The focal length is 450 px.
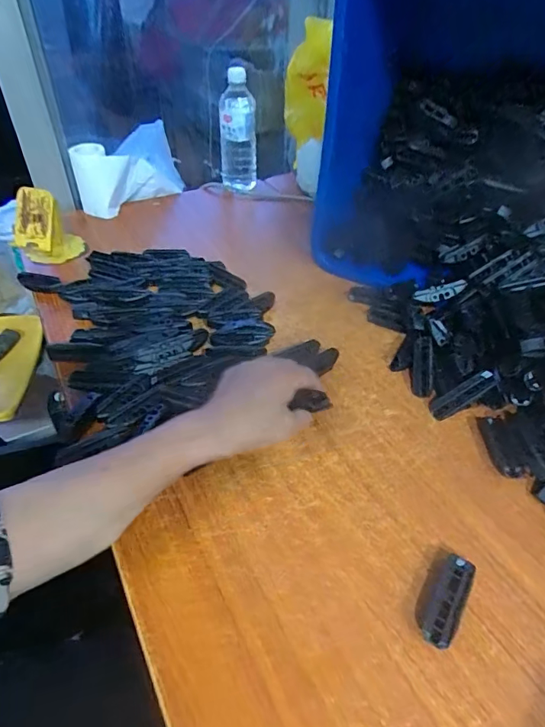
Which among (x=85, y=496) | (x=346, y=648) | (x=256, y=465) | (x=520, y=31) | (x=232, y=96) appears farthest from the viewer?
(x=232, y=96)

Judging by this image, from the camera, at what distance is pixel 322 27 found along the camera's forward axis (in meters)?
0.786

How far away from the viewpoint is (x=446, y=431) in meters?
0.475

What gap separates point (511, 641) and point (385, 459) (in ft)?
0.560

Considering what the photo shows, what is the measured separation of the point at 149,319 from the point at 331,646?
413mm

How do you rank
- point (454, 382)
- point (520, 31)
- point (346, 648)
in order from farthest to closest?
point (520, 31) > point (454, 382) > point (346, 648)

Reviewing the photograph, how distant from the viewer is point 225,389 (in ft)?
1.354

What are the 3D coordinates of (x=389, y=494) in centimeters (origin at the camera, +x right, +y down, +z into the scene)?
(10.9, 12.2, 41.6)

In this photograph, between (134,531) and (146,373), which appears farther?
(146,373)

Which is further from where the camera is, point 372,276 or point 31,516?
point 372,276

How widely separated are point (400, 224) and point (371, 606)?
521 millimetres

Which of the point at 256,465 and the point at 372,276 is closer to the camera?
the point at 256,465

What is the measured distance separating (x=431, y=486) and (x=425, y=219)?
15.79 inches

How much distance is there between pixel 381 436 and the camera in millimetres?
465

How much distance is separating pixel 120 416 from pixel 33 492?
121 mm

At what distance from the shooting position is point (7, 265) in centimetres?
108.3

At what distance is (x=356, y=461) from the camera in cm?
44.1

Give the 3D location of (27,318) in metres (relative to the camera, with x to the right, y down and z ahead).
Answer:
(-0.580, -0.107, 1.056)

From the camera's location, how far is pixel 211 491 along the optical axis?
411 millimetres

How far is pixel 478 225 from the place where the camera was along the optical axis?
605 mm

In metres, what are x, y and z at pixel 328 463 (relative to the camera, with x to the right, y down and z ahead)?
(0.055, 0.098, 0.438)

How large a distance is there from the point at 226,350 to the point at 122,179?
50.7 cm

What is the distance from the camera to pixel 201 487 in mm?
413
